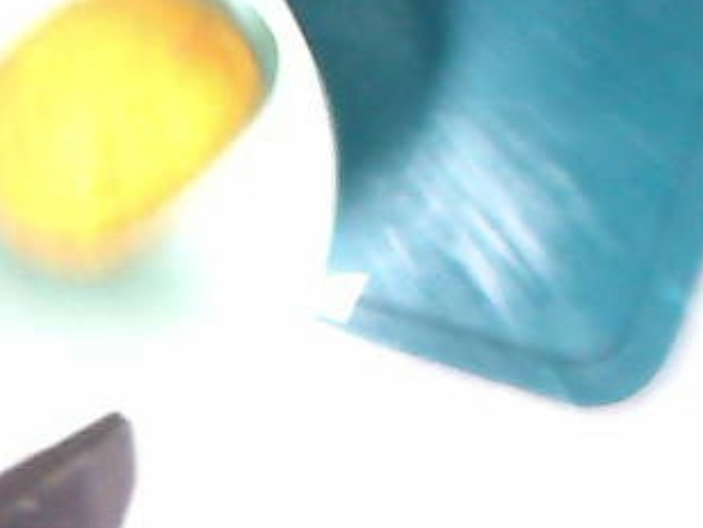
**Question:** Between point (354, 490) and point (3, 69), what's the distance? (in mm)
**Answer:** 145 mm

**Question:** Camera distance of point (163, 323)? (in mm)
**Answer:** 261 mm

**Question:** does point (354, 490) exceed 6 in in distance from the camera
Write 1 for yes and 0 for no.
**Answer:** 1

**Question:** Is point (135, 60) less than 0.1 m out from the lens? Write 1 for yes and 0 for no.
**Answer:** 0

